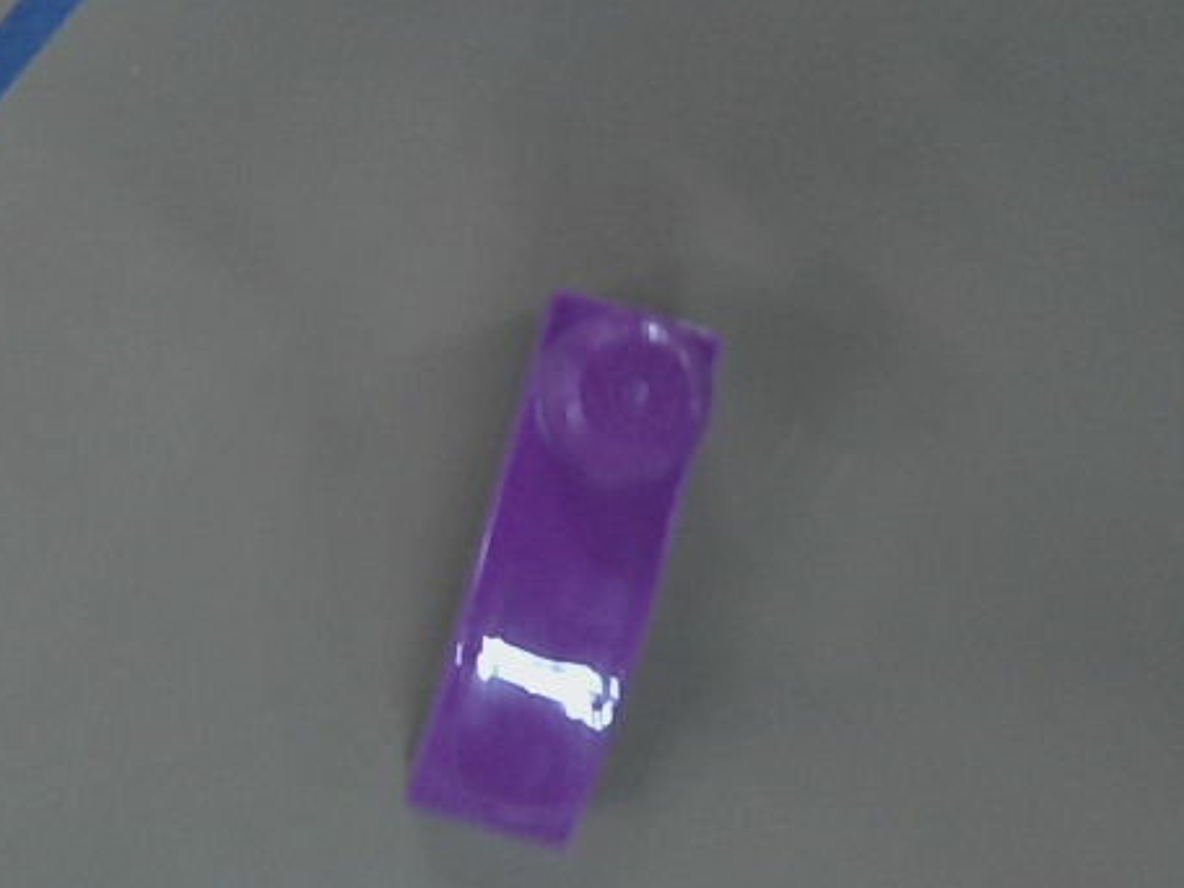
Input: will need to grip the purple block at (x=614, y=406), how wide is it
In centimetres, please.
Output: 3.2 centimetres
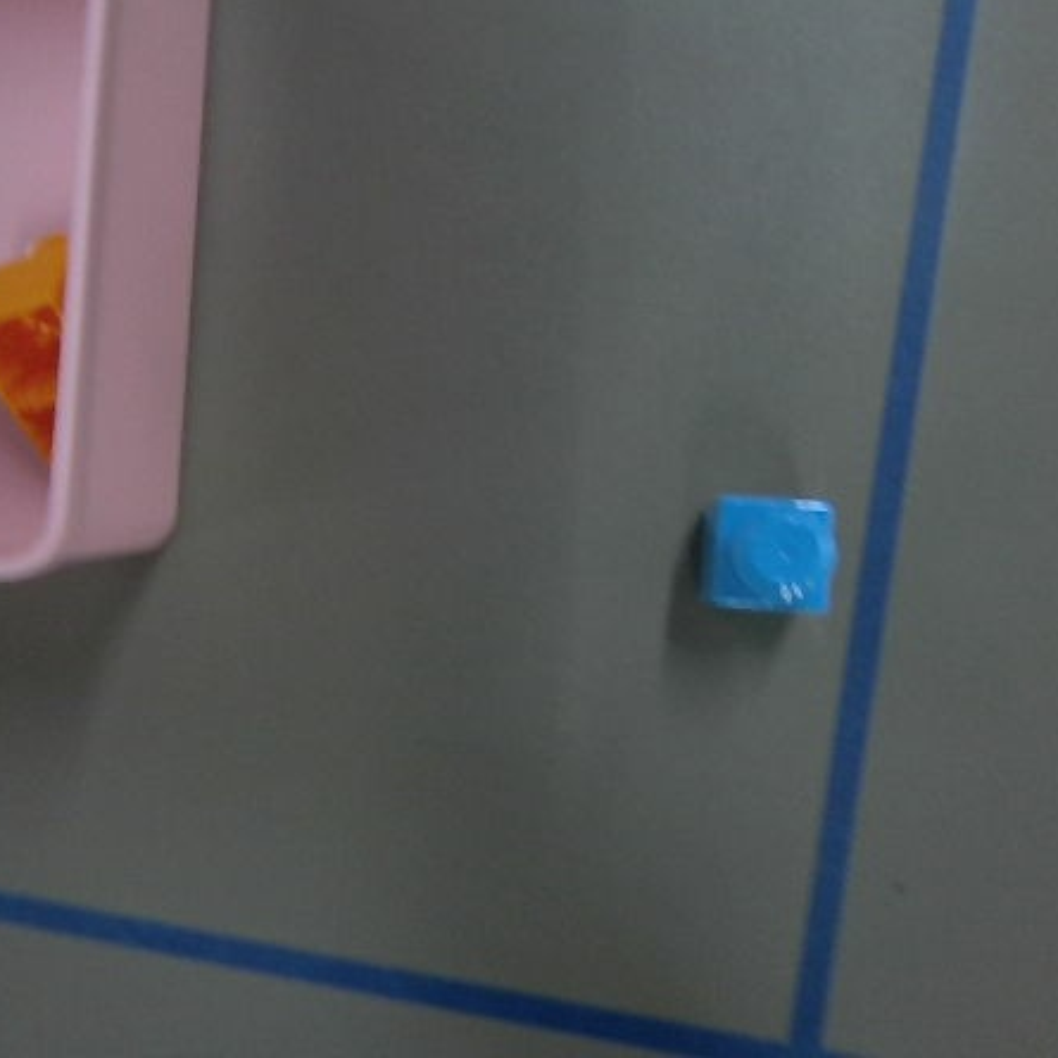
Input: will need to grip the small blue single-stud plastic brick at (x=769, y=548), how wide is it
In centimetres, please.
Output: 3.6 centimetres
